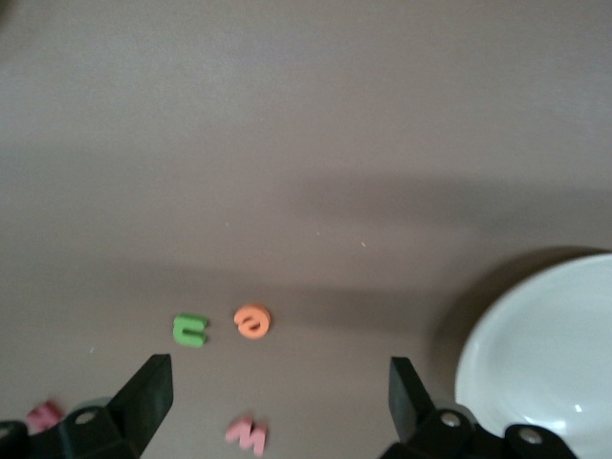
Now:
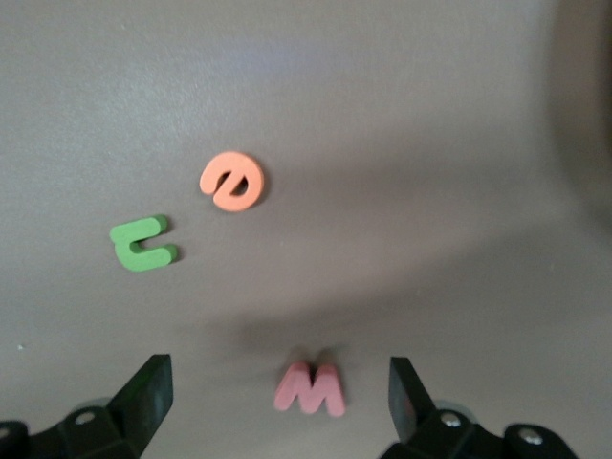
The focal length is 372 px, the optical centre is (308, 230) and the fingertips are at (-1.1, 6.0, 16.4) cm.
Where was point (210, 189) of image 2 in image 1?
[238, 322]
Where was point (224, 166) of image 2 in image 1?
[250, 314]
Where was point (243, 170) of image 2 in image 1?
[259, 319]
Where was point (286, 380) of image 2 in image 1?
[236, 426]
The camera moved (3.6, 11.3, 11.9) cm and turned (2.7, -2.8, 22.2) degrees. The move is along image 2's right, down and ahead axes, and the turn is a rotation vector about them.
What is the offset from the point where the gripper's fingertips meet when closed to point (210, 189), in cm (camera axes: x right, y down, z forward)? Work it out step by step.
In image 1: (238, 322)
Lens distortion: small
Without the rotation = (238, 322) rotated by (-2.7, 2.8, -22.2) degrees = (299, 356)
Parallax in y = 356 - 189 = 167 px
Pixels from centre = 356 - 230 = 126 px
Depth = (focal length * move down - pixels from centre * move ahead) / parallax = (372 * 11.3 - 126 * 11.9) / 167 = (4203.6 - 1499.4) / 167 = 2704.2 / 167 = 16.2 cm
Right of the camera = (x - centre x) * depth / focal length = (210 - 308) * 16.2 / 372 = -4.3 cm
Down from the camera = (y - centre y) * depth / focal length = (189 - 230) * 16.2 / 372 = -1.8 cm
Offset = (right, down, depth) - fingertips = (-4.3, -1.8, 16.2) - (-1.1, 6.0, 16.4) = (-3.2, -7.8, -0.2) cm
Between the fingers? no
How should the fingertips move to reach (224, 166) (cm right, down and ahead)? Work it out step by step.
In image 1: (250, 314)
Lens distortion: small
Without the rotation = (250, 314) rotated by (-2.7, 2.8, -22.2) degrees = (307, 344)
Parallax in y = 344 - 166 = 178 px
Pixels from centre = 344 - 230 = 114 px
Depth = (focal length * move down - pixels from centre * move ahead) / parallax = (372 * 11.3 - 114 * 11.9) / 178 = (4203.6 - 1356.6) / 178 = 2847 / 178 = 16.0 cm
Right of the camera = (x - centre x) * depth / focal length = (224 - 308) * 16.0 / 372 = -3.6 cm
Down from the camera = (y - centre y) * depth / focal length = (166 - 230) * 16.0 / 372 = -2.8 cm
Offset = (right, down, depth) - fingertips = (-3.6, -2.8, 16.0) - (-1.1, 6.0, 16.4) = (-2.5, -8.8, -0.4) cm
Between the fingers? no
